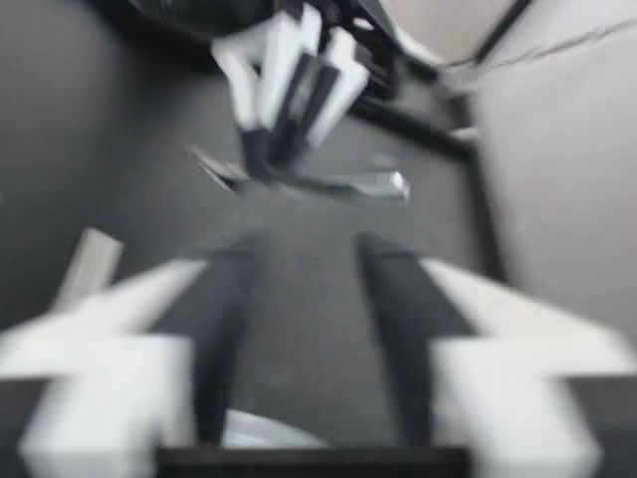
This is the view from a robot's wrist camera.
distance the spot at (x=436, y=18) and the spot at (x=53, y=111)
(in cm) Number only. 76.4
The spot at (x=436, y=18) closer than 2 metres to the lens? Yes.
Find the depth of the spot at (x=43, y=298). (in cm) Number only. 41.2
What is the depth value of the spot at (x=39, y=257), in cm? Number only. 43.2
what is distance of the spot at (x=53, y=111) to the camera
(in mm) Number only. 541
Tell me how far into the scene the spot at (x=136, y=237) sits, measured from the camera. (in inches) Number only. 19.1
